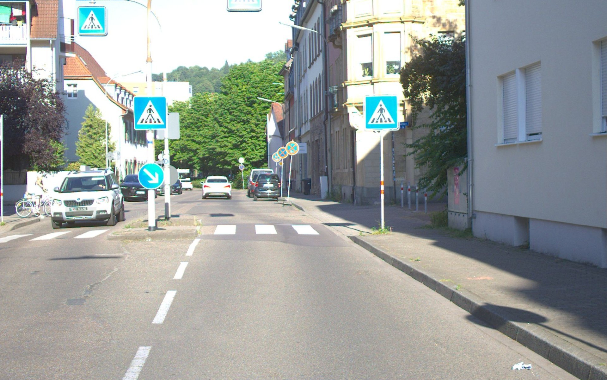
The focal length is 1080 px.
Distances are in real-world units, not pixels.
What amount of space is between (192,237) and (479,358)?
52.2 feet

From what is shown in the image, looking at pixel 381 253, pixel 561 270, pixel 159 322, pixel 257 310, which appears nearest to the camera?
pixel 159 322

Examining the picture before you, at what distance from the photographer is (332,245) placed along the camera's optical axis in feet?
72.9

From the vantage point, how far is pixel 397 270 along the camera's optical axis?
16950 millimetres

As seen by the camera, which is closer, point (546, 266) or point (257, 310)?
point (257, 310)

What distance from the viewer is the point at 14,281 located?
1538 cm

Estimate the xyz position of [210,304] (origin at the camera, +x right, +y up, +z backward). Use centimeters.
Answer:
(-106, -137, -1266)

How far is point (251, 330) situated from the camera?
10.4 m

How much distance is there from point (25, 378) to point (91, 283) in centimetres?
705

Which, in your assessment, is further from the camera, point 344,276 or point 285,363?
point 344,276

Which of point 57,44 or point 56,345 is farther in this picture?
point 57,44

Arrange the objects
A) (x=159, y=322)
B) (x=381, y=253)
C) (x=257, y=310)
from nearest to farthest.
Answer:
(x=159, y=322) → (x=257, y=310) → (x=381, y=253)

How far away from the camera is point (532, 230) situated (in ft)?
63.1

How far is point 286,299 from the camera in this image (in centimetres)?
1298

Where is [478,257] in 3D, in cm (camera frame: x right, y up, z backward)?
(286, -115, -1749)

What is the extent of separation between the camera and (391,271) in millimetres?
16684

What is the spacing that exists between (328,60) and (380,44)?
63.0 feet

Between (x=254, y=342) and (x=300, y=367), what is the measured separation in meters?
1.34

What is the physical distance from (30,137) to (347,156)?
18.0 metres

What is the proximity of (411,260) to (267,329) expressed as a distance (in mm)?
7114

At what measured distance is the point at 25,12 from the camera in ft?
210

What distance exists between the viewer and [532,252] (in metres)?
18.5

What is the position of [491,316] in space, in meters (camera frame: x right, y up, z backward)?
(1.93, -1.32, -11.01)
